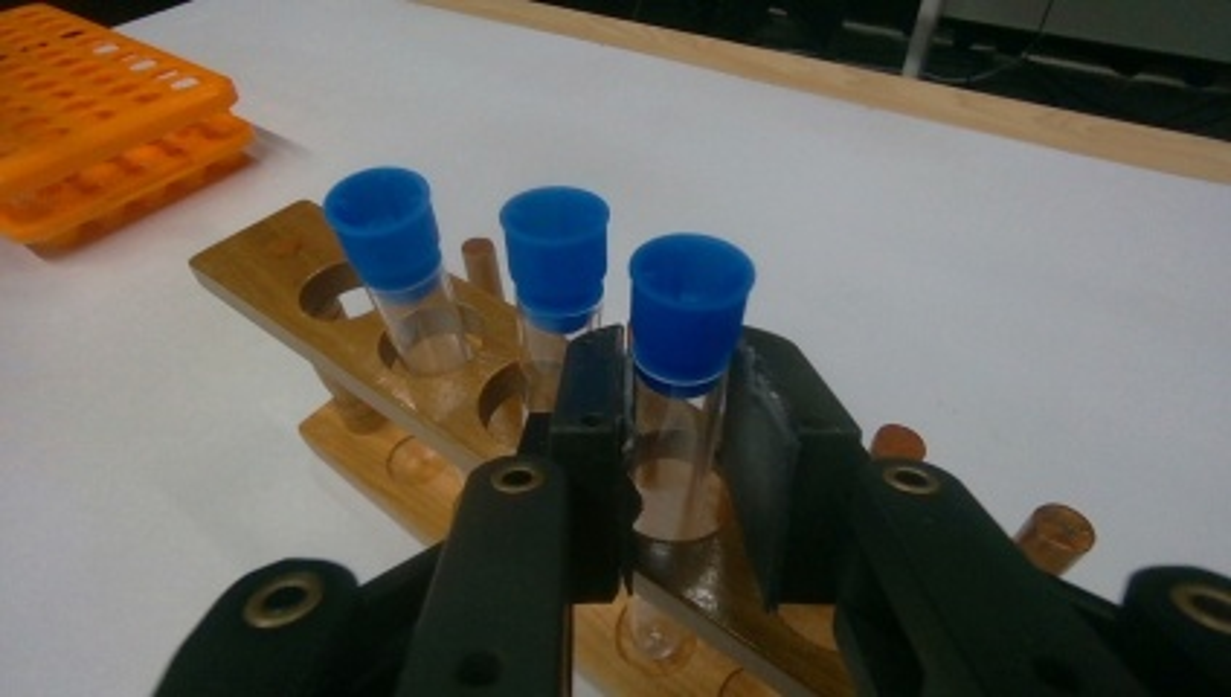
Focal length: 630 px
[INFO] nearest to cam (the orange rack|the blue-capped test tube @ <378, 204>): The blue-capped test tube.
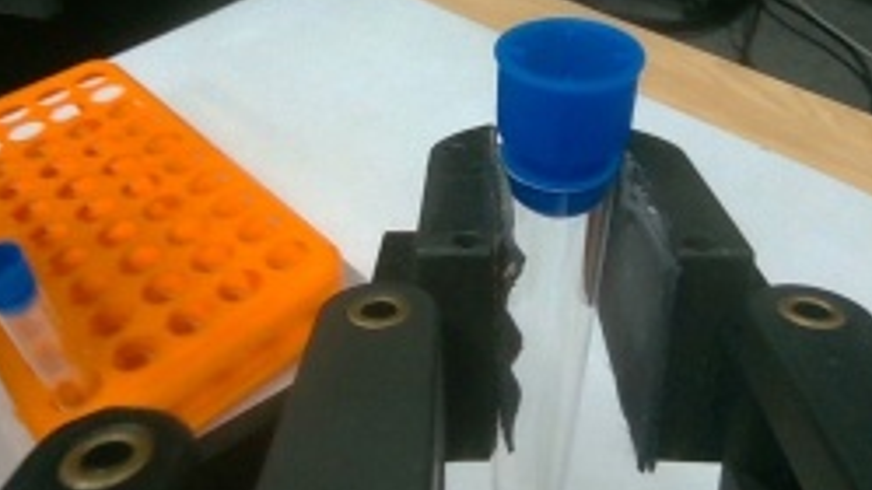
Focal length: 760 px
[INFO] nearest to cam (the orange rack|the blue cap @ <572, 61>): The blue cap.
